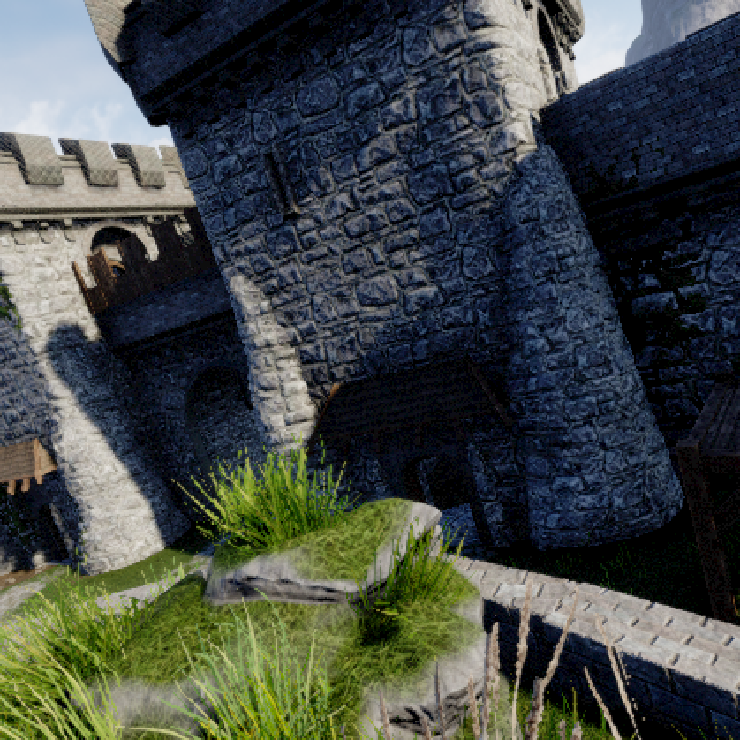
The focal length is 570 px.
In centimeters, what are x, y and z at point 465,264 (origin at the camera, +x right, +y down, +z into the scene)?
(237, -255, 1354)

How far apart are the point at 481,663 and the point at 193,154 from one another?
53.8ft

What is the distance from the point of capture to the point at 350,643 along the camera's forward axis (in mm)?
3863

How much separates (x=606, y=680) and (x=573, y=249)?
404 inches

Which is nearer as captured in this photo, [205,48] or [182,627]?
[182,627]

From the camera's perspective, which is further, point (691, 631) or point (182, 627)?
point (182, 627)

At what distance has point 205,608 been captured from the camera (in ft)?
14.6

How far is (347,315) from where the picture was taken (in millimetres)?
15646

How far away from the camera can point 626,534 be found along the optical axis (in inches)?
480

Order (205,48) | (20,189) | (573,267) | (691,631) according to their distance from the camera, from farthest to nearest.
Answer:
(20,189) > (205,48) > (573,267) > (691,631)

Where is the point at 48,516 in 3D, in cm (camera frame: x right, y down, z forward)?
(-1445, 673, 2737)

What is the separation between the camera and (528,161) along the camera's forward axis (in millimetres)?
12290

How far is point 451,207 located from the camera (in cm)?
1337

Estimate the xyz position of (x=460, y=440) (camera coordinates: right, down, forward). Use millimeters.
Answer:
(2246, 1723, 13524)

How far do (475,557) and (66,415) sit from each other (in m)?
17.4

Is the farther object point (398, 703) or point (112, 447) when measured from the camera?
point (112, 447)

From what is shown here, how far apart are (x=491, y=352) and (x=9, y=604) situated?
72.5 feet

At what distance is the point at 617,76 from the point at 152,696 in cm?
1362

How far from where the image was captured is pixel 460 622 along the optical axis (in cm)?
396

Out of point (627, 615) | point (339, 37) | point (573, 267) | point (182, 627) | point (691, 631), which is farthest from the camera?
point (339, 37)

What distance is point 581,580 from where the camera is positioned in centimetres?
1133

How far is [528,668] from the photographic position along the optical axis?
4.23 m

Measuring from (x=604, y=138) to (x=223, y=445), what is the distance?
20123 millimetres
